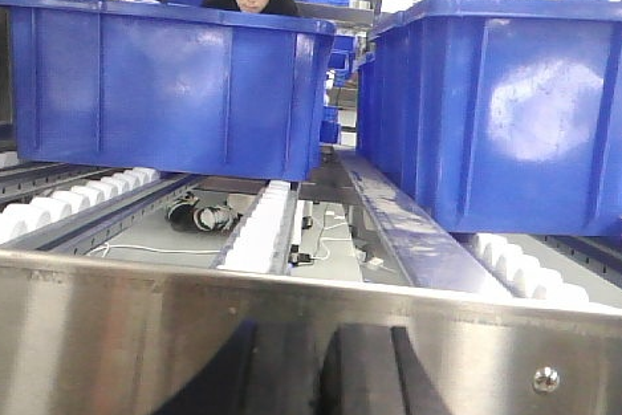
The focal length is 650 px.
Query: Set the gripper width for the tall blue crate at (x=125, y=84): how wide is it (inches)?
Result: 6.6 in.
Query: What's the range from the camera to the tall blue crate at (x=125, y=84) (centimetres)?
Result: 69.8 cm.
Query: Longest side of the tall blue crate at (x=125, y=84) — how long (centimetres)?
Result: 32.9 cm.
